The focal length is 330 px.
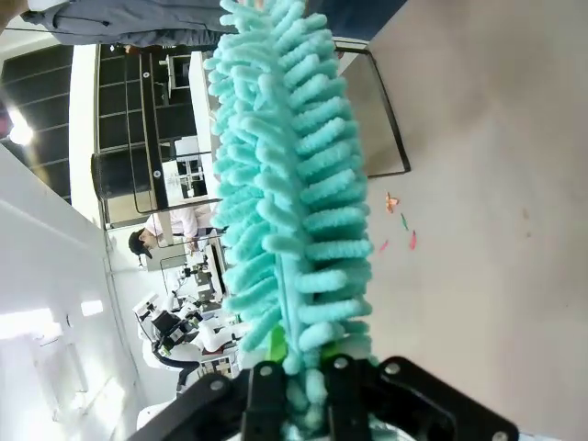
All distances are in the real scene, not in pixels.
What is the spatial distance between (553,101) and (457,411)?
30.1 centimetres

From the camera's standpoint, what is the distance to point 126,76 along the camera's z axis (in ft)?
17.821

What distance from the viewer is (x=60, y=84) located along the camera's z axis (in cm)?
483.7

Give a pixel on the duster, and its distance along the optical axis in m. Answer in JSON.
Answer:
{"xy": [294, 184], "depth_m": 0.121}

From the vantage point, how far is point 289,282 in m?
0.115

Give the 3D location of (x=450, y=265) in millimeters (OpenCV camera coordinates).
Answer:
(209, 52, 405)

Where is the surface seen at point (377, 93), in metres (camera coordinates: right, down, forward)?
(0.128, -0.207, 0.470)

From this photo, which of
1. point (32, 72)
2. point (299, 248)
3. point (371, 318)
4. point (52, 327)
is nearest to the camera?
point (299, 248)

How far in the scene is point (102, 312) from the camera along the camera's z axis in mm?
4286

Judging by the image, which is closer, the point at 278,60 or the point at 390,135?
the point at 278,60

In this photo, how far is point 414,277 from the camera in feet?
1.573

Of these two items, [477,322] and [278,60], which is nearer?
[278,60]

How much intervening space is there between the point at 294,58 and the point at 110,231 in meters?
6.127

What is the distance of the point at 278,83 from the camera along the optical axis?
0.406ft

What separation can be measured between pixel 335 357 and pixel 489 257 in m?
0.321

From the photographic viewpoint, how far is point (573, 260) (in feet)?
0.775

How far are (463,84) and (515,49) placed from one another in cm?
8.5

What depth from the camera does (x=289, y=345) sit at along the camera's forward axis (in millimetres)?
112
